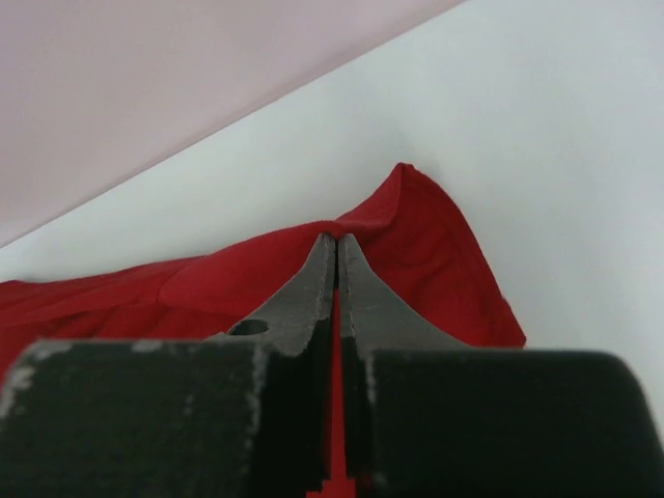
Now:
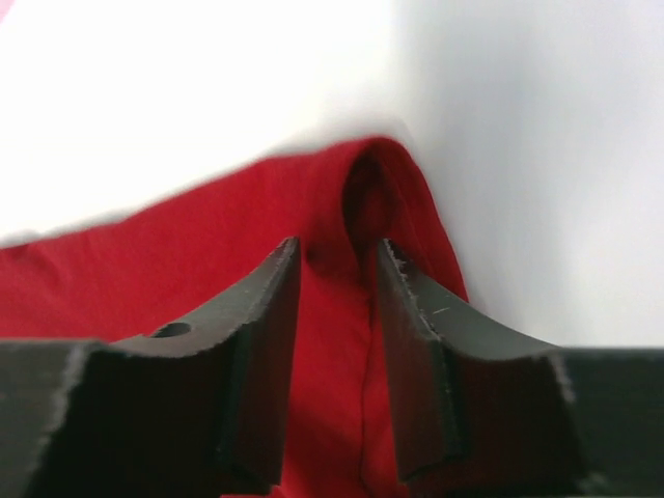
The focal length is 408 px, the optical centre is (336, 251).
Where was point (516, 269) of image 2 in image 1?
[514, 311]
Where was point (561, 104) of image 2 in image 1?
[527, 241]
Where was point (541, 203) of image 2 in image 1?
[522, 282]
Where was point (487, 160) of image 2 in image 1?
[497, 263]
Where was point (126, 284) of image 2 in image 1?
hidden
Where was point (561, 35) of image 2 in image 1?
[525, 215]
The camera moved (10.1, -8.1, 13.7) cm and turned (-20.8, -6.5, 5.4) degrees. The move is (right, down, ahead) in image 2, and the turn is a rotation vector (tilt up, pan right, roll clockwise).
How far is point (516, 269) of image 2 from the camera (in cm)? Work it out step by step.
Match in image 1: (514, 311)
Lens distortion: small
With the camera's turn undone = (514, 311) rotated by (20.8, 6.5, -5.4) degrees = (575, 139)
Parallax in y = 139 - 269 = -130 px
Pixels from centre = 139 - 251 = -112 px
Depth = (focal length · move down - pixels from centre · move ahead) / parallax = (408 · (-8.1) - (-112) · 13.7) / (-130) = (-3304.8 - (-1534.4)) / (-130) = -1770.4 / (-130) = 13.6 cm
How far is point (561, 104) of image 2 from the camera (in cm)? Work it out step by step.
Match in image 1: (527, 241)
Lens distortion: small
With the camera's turn undone = (527, 241) rotated by (20.8, 6.5, -5.4) degrees = (599, 54)
Parallax in y = 54 - 104 = -50 px
Pixels from centre = 54 - 251 = -197 px
Depth = (focal length · move down - pixels from centre · move ahead) / parallax = (408 · (-8.1) - (-197) · 13.7) / (-50) = (-3304.8 - (-2698.9)) / (-50) = -605.9 / (-50) = 12.1 cm
